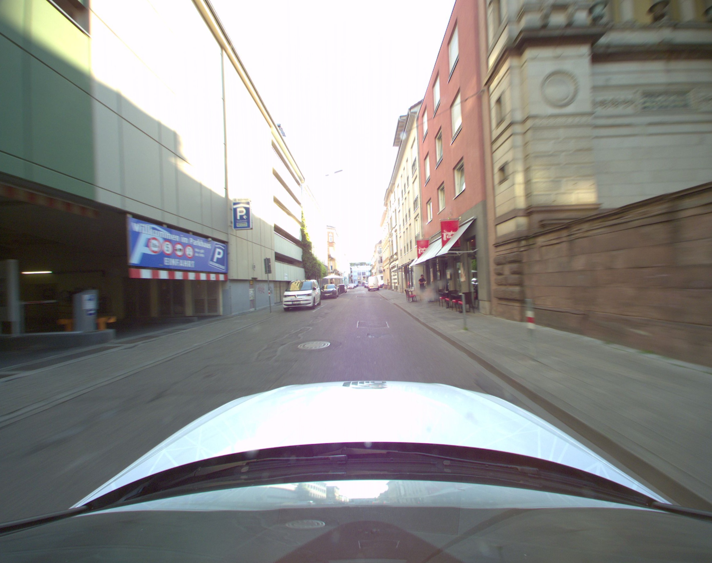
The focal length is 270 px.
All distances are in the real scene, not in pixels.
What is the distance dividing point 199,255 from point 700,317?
47.9ft

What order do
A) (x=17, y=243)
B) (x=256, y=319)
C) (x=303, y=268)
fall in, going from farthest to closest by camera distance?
(x=303, y=268)
(x=17, y=243)
(x=256, y=319)

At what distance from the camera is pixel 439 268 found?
15685 mm

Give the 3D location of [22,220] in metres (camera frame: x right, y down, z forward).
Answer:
(-12.07, -2.09, 9.49)

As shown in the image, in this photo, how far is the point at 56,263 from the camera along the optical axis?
14.5 metres

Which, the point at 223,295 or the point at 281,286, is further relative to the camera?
the point at 281,286

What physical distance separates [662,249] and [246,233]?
17.3 meters

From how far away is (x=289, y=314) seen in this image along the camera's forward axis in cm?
1467

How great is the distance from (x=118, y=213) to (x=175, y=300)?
23.8 ft

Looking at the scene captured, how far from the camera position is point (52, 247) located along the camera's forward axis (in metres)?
14.5

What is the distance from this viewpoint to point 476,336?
260 inches

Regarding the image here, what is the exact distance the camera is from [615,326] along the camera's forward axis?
4.94 m

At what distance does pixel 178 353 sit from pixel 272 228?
1603cm

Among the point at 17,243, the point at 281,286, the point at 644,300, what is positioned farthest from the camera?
the point at 281,286

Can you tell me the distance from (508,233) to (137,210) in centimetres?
1186

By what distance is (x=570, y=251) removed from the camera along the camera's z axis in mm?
6056

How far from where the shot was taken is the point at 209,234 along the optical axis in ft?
41.6

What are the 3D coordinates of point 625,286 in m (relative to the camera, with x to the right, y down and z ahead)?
(4.76, 0.11, 4.79)

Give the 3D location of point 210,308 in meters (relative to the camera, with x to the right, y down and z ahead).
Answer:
(-8.14, 1.55, 14.42)

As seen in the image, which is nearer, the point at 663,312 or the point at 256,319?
the point at 663,312

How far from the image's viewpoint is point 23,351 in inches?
280

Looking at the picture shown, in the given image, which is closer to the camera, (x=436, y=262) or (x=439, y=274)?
(x=439, y=274)

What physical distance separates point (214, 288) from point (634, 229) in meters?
16.1
